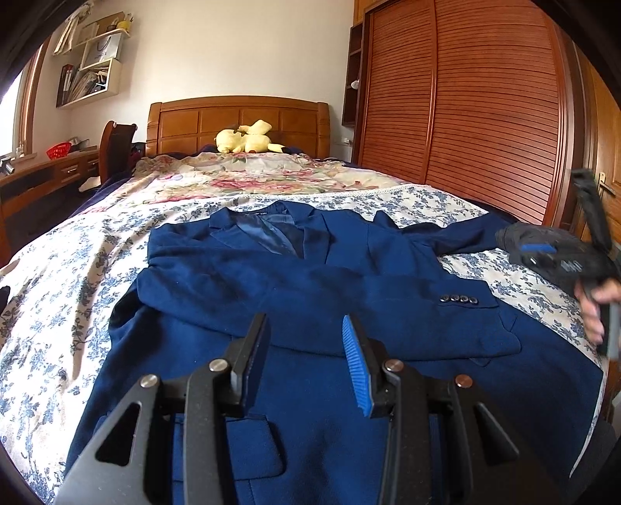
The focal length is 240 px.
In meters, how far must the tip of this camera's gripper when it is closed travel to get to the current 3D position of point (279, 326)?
0.094

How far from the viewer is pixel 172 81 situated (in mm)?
1250

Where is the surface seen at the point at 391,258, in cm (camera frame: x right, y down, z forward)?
(13.1, 0.1, 36.3)

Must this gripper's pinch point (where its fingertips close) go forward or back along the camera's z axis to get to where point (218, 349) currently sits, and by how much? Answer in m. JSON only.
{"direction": "forward", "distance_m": 0.054}

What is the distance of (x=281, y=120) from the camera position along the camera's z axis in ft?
5.383

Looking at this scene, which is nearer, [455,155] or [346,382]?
[346,382]

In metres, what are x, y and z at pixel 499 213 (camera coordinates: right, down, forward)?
(0.655, -0.151, 0.611)

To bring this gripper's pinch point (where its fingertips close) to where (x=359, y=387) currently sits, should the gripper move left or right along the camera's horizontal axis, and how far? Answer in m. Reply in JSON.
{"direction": "right", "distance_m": 0.019}

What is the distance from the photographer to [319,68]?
5.184ft

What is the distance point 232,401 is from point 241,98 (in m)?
1.981

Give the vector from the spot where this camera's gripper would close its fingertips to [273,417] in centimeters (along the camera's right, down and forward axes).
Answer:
(-2.3, 7.1, 0.1)

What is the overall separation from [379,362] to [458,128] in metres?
1.143

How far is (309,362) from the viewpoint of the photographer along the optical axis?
7.17 inches

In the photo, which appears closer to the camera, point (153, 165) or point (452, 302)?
point (452, 302)

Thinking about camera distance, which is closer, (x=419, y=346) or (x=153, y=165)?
(x=419, y=346)

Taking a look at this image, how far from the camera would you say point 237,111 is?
59.33 inches

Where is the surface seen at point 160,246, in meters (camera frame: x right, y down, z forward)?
(-0.212, -0.016, 0.295)

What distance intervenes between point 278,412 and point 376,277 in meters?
0.226

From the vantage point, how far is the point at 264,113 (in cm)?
158.2

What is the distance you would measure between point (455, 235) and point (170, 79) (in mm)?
2105

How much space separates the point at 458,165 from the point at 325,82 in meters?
1.478

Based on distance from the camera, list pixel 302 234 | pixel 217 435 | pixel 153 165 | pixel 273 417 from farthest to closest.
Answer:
pixel 153 165 > pixel 302 234 > pixel 273 417 > pixel 217 435

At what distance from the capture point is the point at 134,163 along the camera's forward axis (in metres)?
1.118

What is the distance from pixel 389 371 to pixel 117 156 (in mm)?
1483

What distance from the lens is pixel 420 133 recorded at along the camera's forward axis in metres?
1.033

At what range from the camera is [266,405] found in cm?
14.0

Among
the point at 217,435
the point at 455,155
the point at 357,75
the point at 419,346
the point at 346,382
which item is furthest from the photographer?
the point at 357,75
